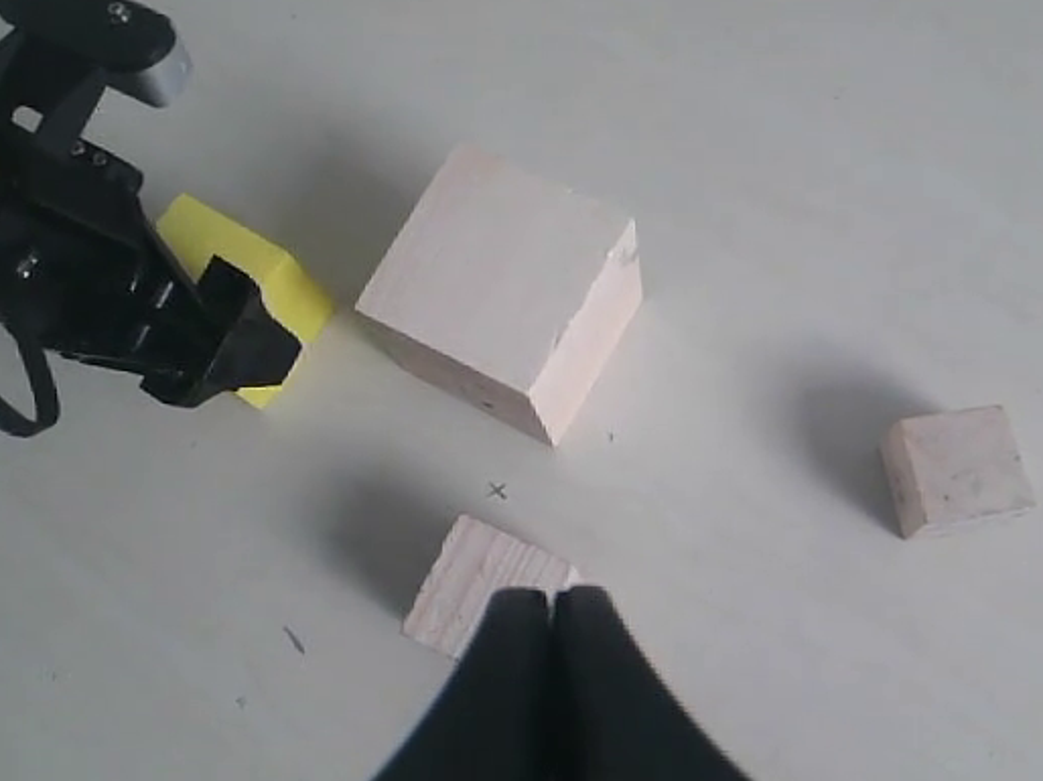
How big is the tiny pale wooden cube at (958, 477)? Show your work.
Physical size: about 4.1 cm
Edge pixels: (942, 414), (970, 524)
Size in pixels = sqrt((970 - 942)^2 + (524 - 414)^2) = 114 px
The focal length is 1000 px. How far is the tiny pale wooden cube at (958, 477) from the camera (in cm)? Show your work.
Depth = focal length * physical size / size in pixels = 1000 * 4.1 / 114 = 36.0 cm
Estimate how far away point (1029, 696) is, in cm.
37.8
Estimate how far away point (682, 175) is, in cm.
46.8
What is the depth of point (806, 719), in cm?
38.7
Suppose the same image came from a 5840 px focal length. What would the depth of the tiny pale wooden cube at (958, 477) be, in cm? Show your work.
Depth = focal length * physical size / size in pixels = 5840 * 4.1 / 114 = 210.0 cm
